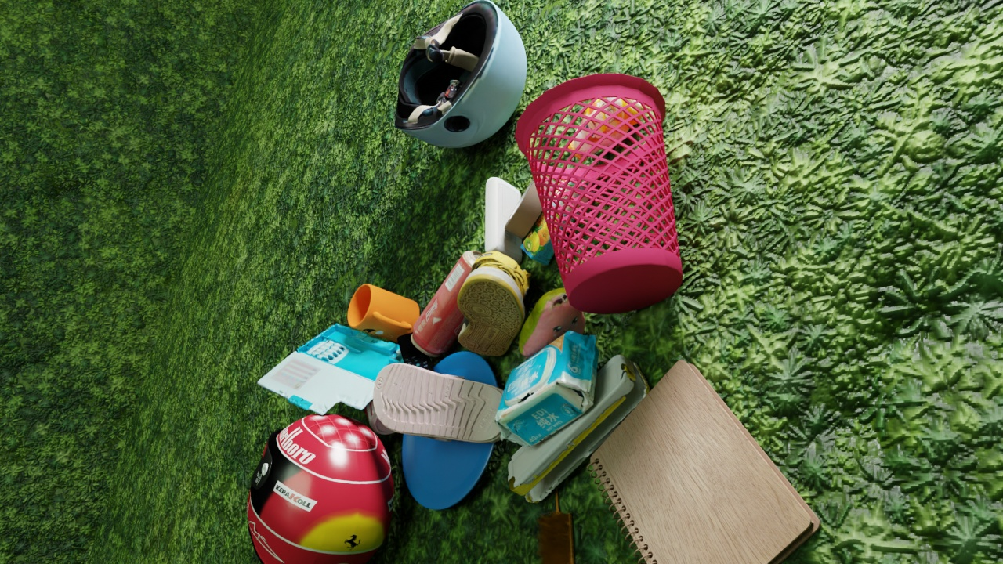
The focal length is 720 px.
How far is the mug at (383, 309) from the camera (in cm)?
121.1
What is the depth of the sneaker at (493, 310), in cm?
93.7
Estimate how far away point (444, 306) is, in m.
1.056
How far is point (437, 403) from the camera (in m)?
0.952
